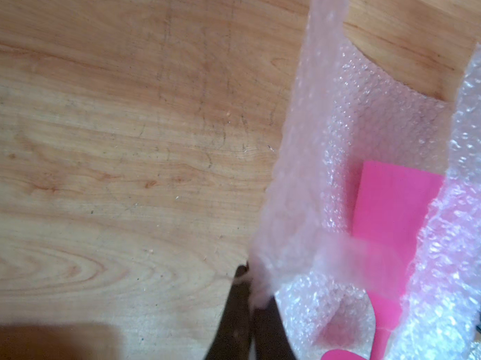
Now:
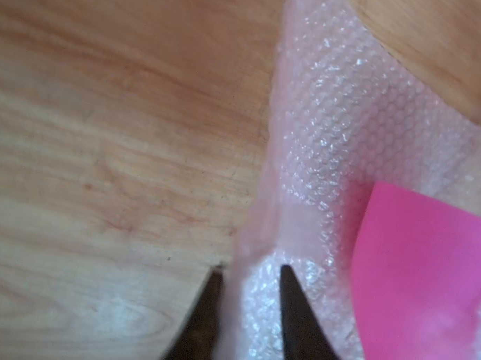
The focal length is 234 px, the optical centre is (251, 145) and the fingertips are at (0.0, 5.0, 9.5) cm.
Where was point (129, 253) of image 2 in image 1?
[55, 209]
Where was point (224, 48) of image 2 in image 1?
[116, 28]
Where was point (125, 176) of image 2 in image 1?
[43, 144]
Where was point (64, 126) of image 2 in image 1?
out of view
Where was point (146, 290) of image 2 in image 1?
[75, 241]
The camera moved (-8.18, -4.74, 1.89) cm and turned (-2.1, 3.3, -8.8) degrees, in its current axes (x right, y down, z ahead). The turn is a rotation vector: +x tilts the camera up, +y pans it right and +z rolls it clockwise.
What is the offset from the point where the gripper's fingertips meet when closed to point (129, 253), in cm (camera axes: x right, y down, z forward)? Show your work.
Match in image 1: (55, 209)
Lens distortion: small
With the camera's turn undone = (55, 209) rotated by (2.1, -3.3, 8.8) degrees = (25, 170)
Parallax in x = 25 - 129 = -104 px
Pixels from centre = 25 - 251 = -226 px
Depth = (focal length * move right - pixels from centre * move ahead) / parallax = (234 * (-8.18) - (-226) * 1.89) / (-104) = (-1914.12 - (-427.14)) / (-104) = -1486.98 / (-104) = 14.3 cm
Right of the camera: about -7.5 cm
Down from the camera: about 6.1 cm
From the fingertips = (right, down, depth) - fingertips = (-7.5, 6.1, 14.3) - (0.0, 5.0, 9.5) = (-7.5, 1.1, 4.8) cm
Between the fingers? no
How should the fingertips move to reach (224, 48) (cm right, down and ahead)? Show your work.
Match in image 1: (116, 28)
Lens distortion: small
With the camera's turn undone = (116, 28) rotated by (2.1, -3.3, 8.8) degrees = (116, -9)
Parallax in x = 116 - 224 = -108 px
Pixels from centre = 116 - 251 = -135 px
Depth = (focal length * move right - pixels from centre * move ahead) / parallax = (234 * (-8.18) - (-135) * 1.89) / (-108) = (-1914.12 - (-255.15)) / (-108) = -1658.97 / (-108) = 15.4 cm
Right of the camera: about -1.8 cm
Down from the camera: about -6.0 cm
From the fingertips = (right, down, depth) - fingertips = (-1.8, -6.0, 15.4) - (0.0, 5.0, 9.5) = (-1.8, -11.0, 5.9) cm
Between the fingers? no
